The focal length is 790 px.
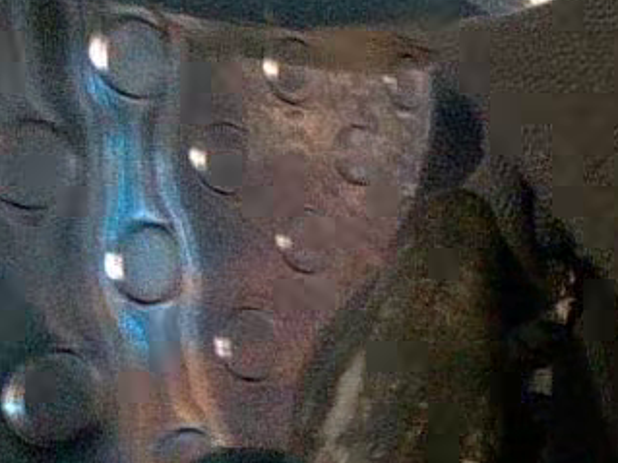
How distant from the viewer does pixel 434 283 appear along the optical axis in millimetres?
68

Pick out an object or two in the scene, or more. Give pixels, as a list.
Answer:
- drum (59, 225)

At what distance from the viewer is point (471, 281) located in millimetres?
69

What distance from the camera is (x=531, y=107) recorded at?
70mm

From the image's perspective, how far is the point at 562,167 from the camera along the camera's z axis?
65mm

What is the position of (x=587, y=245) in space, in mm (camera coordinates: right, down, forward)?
(22, 1, 62)

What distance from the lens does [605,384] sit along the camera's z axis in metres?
0.070

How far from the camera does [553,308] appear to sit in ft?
0.247

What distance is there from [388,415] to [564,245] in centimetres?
2.8

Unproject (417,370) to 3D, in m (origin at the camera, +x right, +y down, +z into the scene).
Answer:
(0.008, 0.011, 0.061)

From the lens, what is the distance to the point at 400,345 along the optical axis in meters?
0.062

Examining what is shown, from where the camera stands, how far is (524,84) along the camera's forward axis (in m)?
0.072
